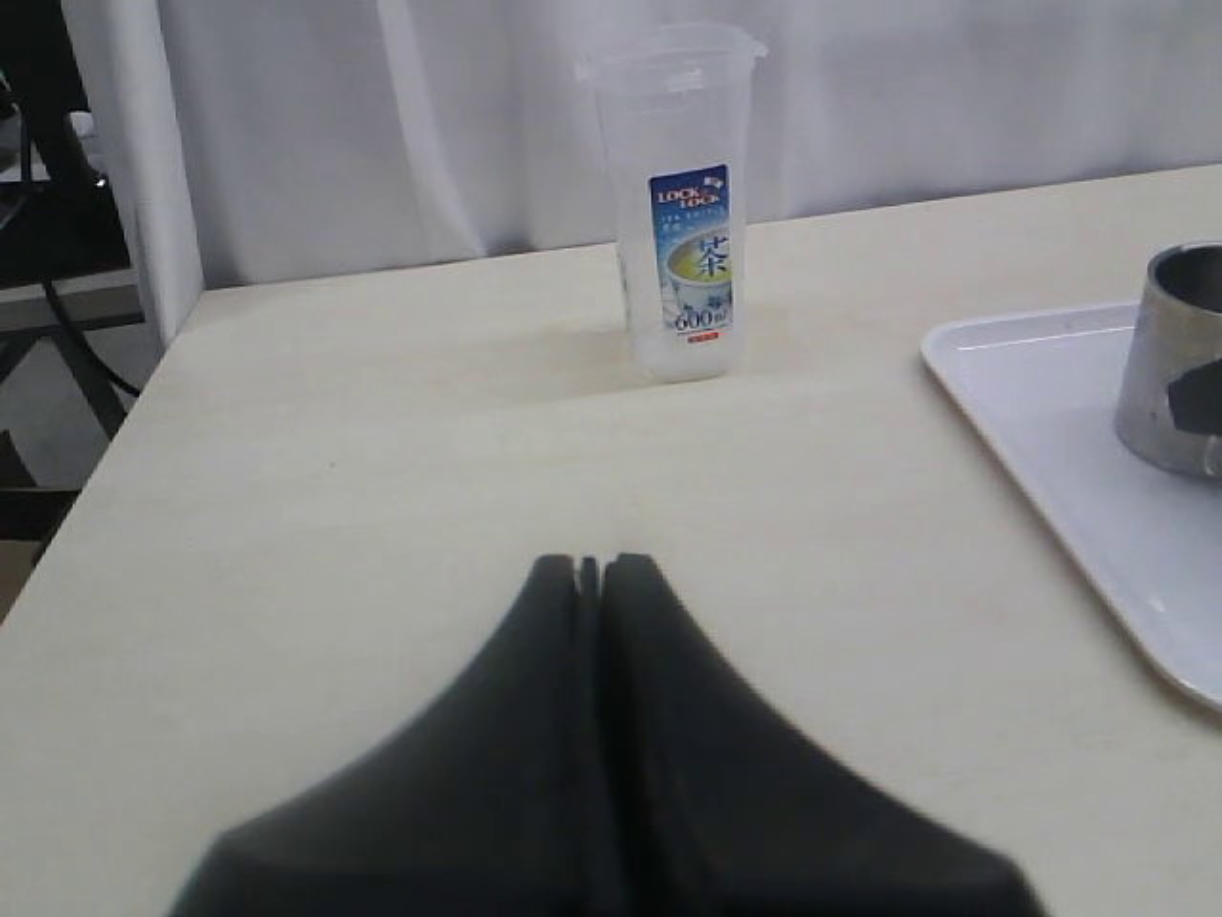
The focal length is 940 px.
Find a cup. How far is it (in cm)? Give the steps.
Pixel: (1175, 365)
Endpoints: (1168, 249), (1168, 470)
Apparent span = 470 - 249 = 221 px
Physical span ≈ 9.5 cm
Depth = focal length · physical span / apparent span = 940 · 9.5 / 221 = 40.4 cm
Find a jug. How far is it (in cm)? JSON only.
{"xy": [682, 213], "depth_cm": 45.4}
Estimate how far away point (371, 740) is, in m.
0.33
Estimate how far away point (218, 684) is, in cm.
36.1
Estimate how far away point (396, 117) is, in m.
0.61
